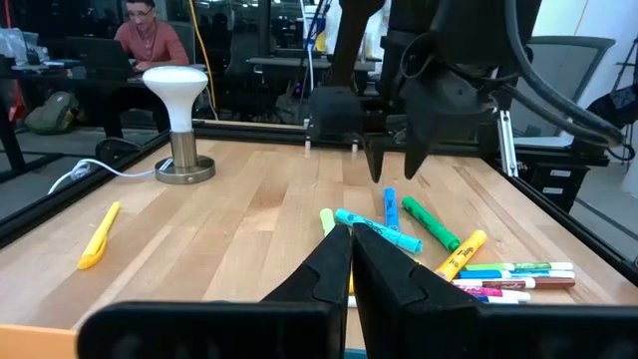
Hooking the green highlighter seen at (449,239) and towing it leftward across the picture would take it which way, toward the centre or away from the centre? Toward the centre.
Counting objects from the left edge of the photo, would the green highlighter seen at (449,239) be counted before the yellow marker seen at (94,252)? No.
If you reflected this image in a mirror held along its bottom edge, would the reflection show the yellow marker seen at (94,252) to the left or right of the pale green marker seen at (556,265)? Left.
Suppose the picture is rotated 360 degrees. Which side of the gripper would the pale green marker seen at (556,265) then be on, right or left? Right.
